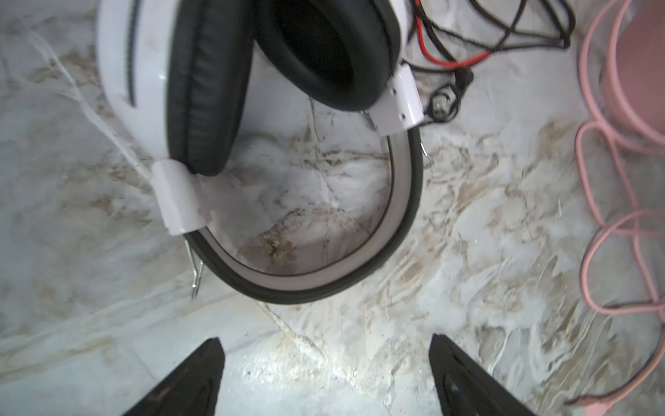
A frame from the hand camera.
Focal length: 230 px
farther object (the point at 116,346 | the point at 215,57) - the point at 116,346
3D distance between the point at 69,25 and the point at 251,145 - 6 inches
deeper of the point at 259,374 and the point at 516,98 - the point at 516,98
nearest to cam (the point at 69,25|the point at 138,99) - the point at 138,99
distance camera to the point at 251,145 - 7 inches
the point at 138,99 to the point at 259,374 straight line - 7 inches
